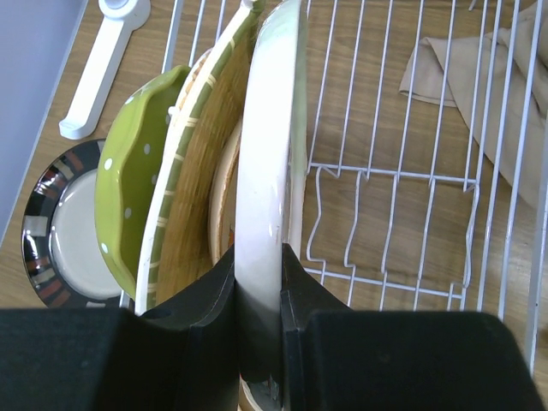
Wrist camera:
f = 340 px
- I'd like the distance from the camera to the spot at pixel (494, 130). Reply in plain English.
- Seen from the camera, the spot at pixel (494, 130) lies at a depth of 12.8 in.
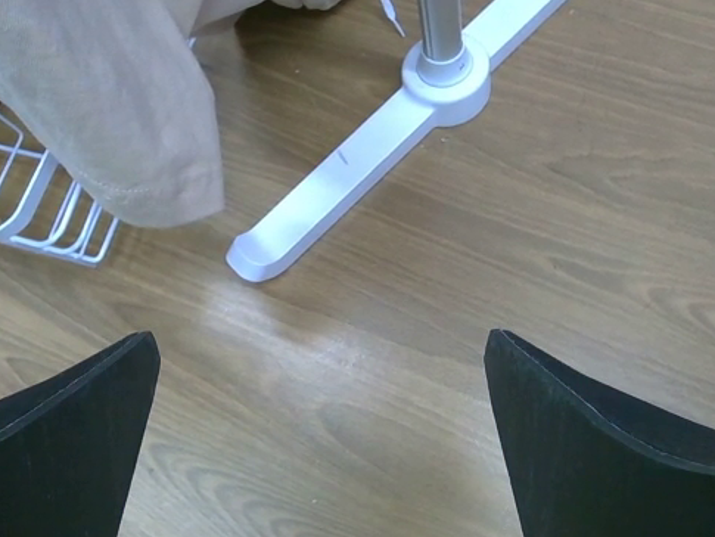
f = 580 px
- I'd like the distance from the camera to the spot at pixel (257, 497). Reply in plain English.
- Seen from the camera, the spot at pixel (257, 497) lies at a depth of 13.3 in.
